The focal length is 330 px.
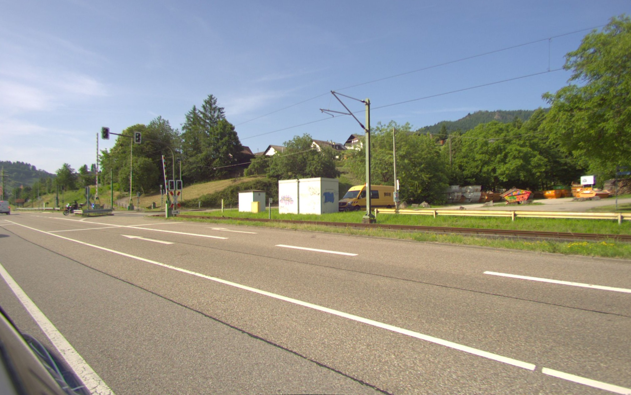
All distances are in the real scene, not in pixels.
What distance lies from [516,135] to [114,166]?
8642 centimetres

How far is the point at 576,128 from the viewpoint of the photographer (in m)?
20.2

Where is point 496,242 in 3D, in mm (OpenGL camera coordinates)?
(5393, -1300, -9526)

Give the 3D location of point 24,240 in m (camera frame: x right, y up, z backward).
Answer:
(-12.67, -1.88, -14.49)

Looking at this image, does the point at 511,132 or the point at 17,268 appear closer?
the point at 17,268

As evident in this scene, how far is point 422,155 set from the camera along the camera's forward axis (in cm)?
4489

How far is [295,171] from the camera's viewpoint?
71.0 m

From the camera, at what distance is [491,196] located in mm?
56996

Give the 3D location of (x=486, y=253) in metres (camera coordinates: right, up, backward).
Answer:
(4.60, -1.45, -8.57)

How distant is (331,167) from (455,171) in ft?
85.3

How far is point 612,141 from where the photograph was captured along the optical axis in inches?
808

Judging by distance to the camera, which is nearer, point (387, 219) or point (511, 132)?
point (387, 219)

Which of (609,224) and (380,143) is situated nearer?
(609,224)

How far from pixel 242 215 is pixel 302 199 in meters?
6.97

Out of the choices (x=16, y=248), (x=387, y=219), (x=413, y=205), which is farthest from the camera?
(x=413, y=205)

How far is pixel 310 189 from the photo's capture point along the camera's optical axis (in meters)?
27.3

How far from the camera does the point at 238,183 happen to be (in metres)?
69.8

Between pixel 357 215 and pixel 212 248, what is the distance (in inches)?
637

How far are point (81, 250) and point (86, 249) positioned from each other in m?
0.24

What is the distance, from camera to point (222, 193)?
6471cm

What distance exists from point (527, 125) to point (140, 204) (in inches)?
3212

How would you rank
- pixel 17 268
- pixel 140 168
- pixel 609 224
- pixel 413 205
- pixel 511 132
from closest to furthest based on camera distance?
1. pixel 17 268
2. pixel 609 224
3. pixel 413 205
4. pixel 511 132
5. pixel 140 168

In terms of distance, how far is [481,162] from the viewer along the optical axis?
194ft
